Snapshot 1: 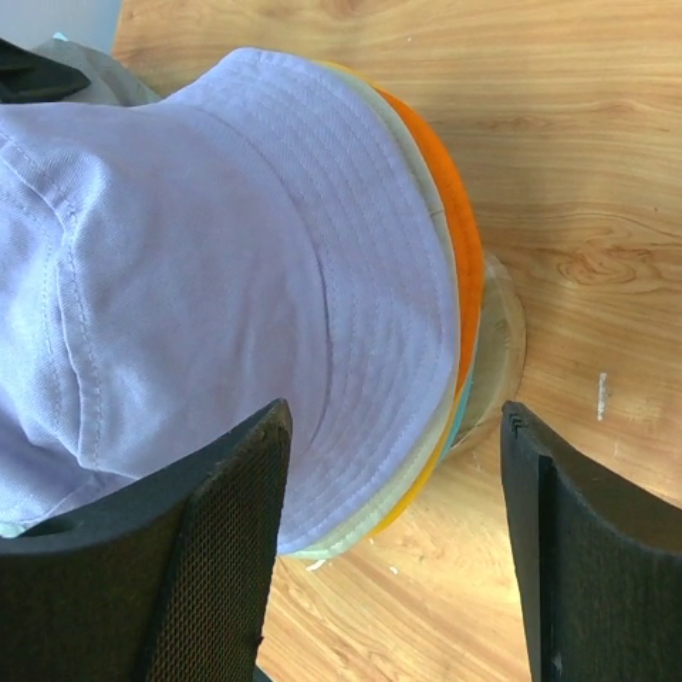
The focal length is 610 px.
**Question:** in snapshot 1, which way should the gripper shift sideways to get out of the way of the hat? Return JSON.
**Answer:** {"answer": "right"}

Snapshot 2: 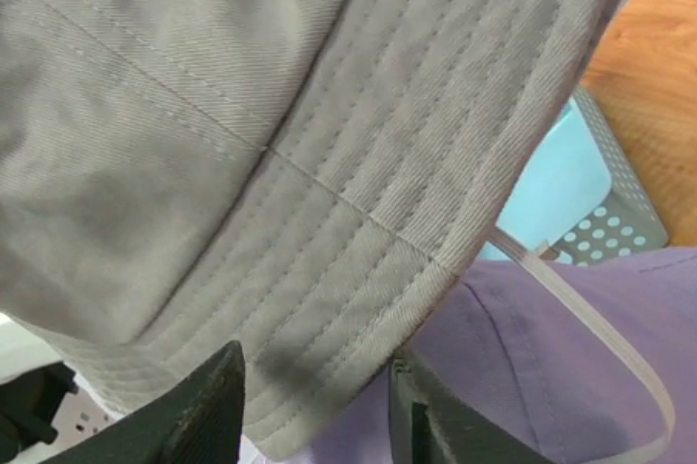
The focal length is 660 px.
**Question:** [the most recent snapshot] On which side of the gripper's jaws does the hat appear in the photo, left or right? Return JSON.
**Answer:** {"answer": "left"}

